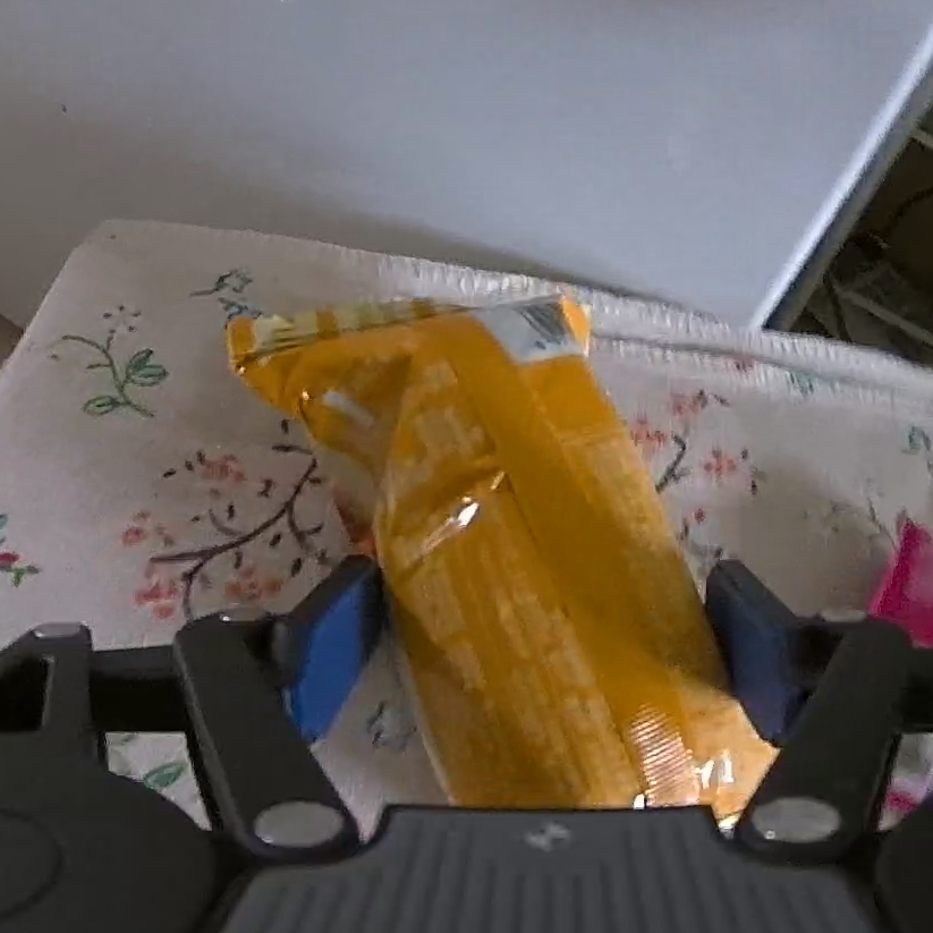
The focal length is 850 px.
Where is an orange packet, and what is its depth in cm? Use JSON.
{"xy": [546, 609], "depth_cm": 11.7}
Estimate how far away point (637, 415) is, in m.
0.212
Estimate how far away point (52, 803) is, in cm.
5.6
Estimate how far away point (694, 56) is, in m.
0.179
